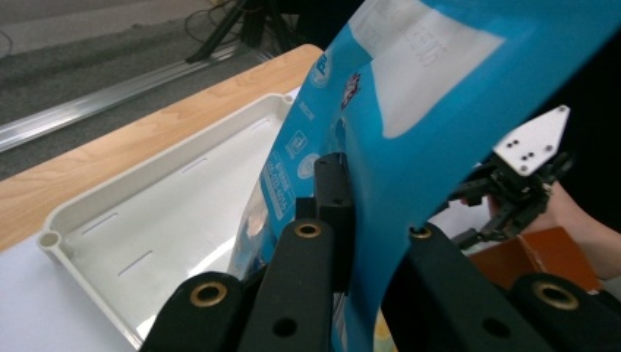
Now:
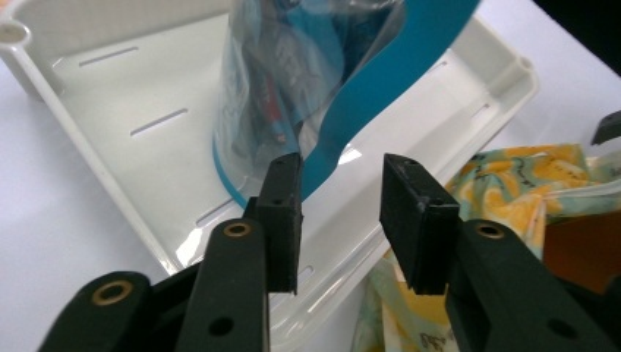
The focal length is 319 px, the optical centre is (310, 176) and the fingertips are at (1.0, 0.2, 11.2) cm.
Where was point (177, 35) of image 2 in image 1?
[142, 198]
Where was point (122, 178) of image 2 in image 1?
[115, 305]
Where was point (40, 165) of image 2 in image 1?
[65, 306]
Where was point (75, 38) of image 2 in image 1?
[78, 219]
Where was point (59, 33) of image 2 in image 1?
[70, 221]
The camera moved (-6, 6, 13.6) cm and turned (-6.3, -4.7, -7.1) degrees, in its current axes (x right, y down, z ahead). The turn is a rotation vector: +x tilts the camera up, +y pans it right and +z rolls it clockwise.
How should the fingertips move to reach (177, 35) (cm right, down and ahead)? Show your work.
Match in image 1: (142, 198)
Lens distortion: small
Without the rotation = (142, 198) rotated by (6.3, 4.7, 7.1) degrees = (175, 144)
Shift in y = 144 - 35 = 109 px
Pixels from centre = 144 - 176 = -32 px
Depth = (focal length · move down - pixels from centre · move ahead) / shift = (319 · 6 - (-32) · 13.6) / 109 = (1914 - (-435.2)) / 109 = 2349.2 / 109 = 21.6 cm
Right of the camera = (x - centre x) · depth / focal length = (177 - 310) · 21.6 / 319 = -9.0 cm
Down from the camera = (y - centre y) · depth / focal length = (35 - 176) · 21.6 / 319 = -9.5 cm
From the fingertips = (right, down, depth) - fingertips = (-9.0, -9.5, 21.6) - (1.0, 0.2, 11.2) = (-10.0, -9.7, 10.4) cm
Would the fingertips close on that exact spot? no
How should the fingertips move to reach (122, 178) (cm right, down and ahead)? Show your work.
Match in image 1: (115, 305)
Lens distortion: small
Without the rotation = (115, 305) rotated by (6.3, 4.7, 7.1) degrees = (144, 240)
Shift in y = 240 - 178 = 62 px
Pixels from centre = 240 - 176 = 64 px
Depth = (focal length · move down - pixels from centre · move ahead) / shift = (319 · 6 - 64 · 13.6) / 62 = (1914 - 870.4) / 62 = 1043.6 / 62 = 16.8 cm
Right of the camera = (x - centre x) · depth / focal length = (122 - 310) · 16.8 / 319 = -9.9 cm
Down from the camera = (y - centre y) · depth / focal length = (178 - 176) · 16.8 / 319 = 0.1 cm
From the fingertips = (right, down, depth) - fingertips = (-9.9, 0.1, 16.8) - (1.0, 0.2, 11.2) = (-10.9, -0.1, 5.6) cm
Would the fingertips close on that exact spot? no
